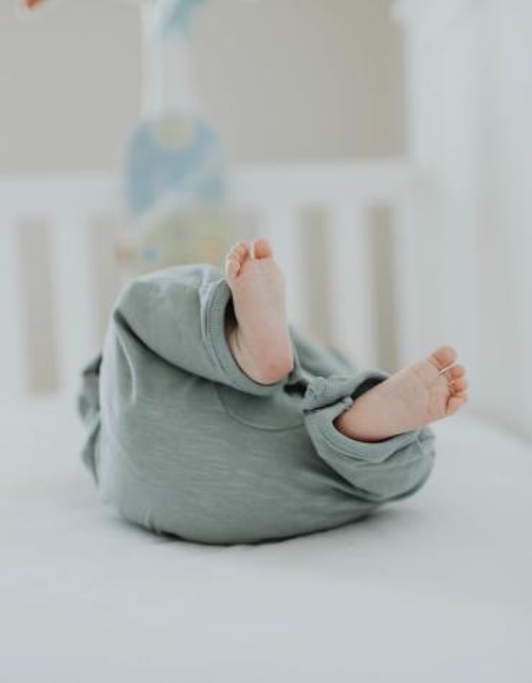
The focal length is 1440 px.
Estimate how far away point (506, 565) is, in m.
0.950
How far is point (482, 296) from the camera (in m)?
1.620
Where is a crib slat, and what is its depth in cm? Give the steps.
Position in the image: (74, 296)
Edges: (72, 216), (75, 387)
Span in pixels = sqrt((75 - 72)^2 + (387 - 216)^2) = 171 px
Actual span: about 22.0 cm
Depth = focal length * actual span / span in pixels = 1440 * 22.0 / 171 = 185.3 cm
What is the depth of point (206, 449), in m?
1.043
